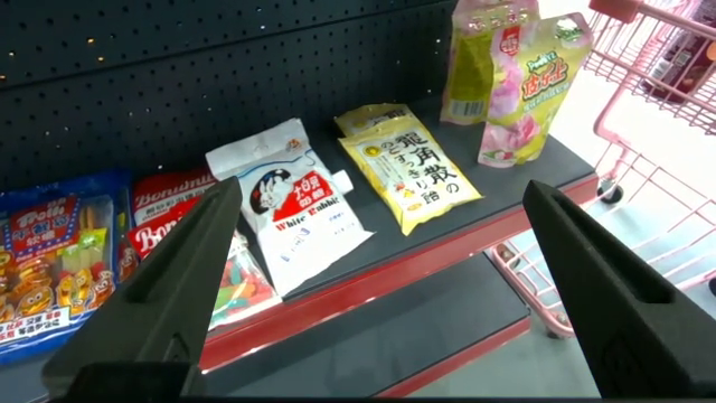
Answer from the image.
Query: For this image, determine the depth of the spot at pixel (644, 57). I need it in centimetres. A rough figure will do. Number only.
Result: 52
Query: Which is closer: the spot at pixel (647, 198), the spot at pixel (332, 188)?
Result: spot at pixel (332, 188)
Query: The spot at pixel (41, 146) — depth in centimetres? A rough figure will do. Number only.
Result: 46
Query: Distance between the spot at pixel (263, 165) and the spot at pixel (647, 198) please
I need it in centimetres. A rough figure will do. Number only.
Result: 138
Query: How far is the spot at pixel (263, 165) from where the picture was taken in centimetres? A rough figure will do. Number only.
Result: 49
